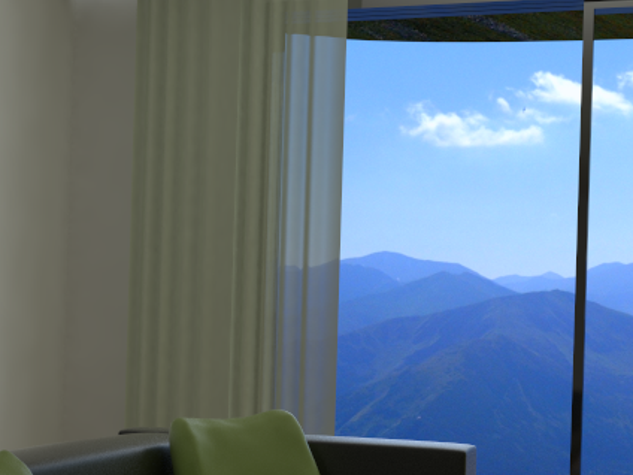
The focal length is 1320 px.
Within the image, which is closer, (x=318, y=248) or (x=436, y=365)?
(x=318, y=248)

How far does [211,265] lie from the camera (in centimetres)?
608

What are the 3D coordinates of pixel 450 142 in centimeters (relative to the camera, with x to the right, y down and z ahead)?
(119, -84, 1214)

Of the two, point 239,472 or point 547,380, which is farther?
point 547,380

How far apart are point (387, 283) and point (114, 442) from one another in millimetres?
8819

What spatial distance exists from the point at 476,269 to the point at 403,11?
6.07 meters

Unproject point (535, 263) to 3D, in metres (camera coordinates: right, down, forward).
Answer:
(1.94, 0.24, 11.97)

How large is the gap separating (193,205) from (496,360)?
6.31m

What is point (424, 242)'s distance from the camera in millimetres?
12070

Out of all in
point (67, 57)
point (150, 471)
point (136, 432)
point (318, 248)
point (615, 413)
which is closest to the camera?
point (150, 471)

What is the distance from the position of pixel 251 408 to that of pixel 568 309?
6.42 meters

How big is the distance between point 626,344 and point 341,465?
8.57 m

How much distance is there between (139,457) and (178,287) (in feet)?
9.35

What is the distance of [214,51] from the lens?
20.2 ft

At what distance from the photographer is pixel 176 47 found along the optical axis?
623cm

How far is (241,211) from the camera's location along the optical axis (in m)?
6.11

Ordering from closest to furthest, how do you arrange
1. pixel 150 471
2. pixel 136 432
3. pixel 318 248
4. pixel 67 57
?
1. pixel 150 471
2. pixel 136 432
3. pixel 318 248
4. pixel 67 57

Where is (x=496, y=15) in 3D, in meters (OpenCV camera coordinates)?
(1.60, -1.97, 12.21)

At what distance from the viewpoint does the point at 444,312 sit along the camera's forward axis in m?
12.0

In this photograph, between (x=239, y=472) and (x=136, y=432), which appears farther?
(x=136, y=432)

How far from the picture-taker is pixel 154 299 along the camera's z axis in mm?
6158

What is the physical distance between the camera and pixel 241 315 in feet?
19.9

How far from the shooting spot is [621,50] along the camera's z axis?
12016 millimetres
